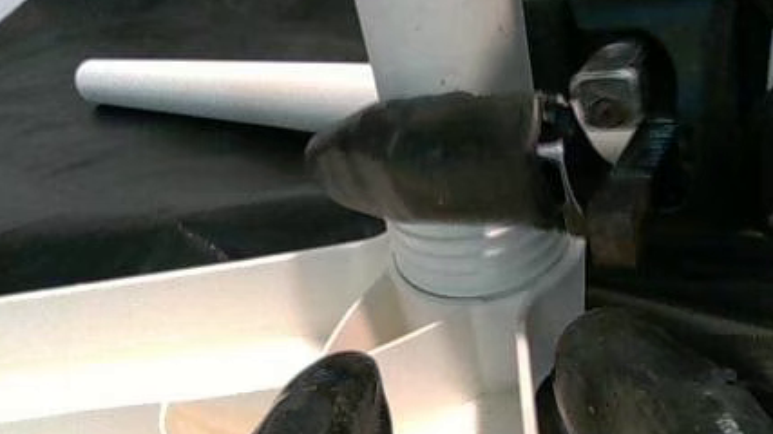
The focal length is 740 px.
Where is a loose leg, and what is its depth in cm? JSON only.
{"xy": [225, 93], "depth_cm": 35.6}
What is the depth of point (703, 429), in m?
0.068
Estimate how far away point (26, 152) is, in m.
0.369
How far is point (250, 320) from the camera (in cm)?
21.9
